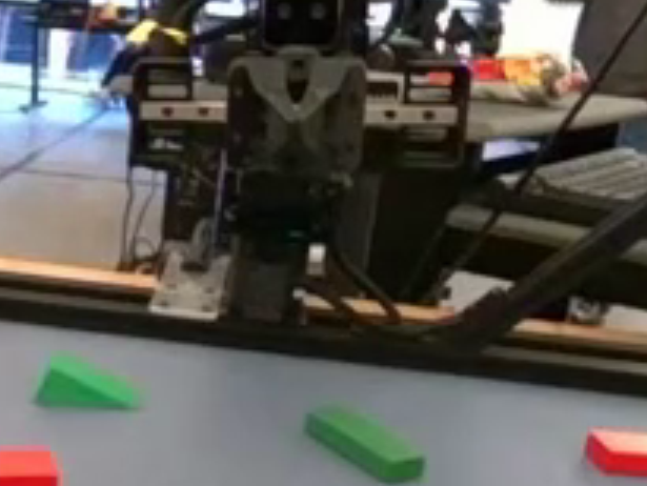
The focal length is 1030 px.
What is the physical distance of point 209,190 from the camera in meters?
0.798

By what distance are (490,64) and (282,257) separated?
1.981ft

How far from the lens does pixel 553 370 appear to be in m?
0.774

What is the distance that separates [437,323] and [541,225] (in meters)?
0.264

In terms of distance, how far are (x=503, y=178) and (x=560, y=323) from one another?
0.229m

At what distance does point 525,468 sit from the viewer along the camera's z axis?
2.019 ft

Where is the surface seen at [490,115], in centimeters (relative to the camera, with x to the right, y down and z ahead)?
(16.1, -12.6, 112.8)

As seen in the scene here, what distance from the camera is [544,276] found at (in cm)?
76.6

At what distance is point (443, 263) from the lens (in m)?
1.066

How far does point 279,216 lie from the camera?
2.505 feet

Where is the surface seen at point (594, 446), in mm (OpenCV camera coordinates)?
(156, 122, 644)

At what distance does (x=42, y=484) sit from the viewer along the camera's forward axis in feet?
1.473

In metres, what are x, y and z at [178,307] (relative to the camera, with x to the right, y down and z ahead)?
(-0.109, 0.048, 0.766)

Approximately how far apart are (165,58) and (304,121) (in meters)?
0.103

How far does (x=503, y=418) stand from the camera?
692mm

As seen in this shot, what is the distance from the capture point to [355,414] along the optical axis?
620mm
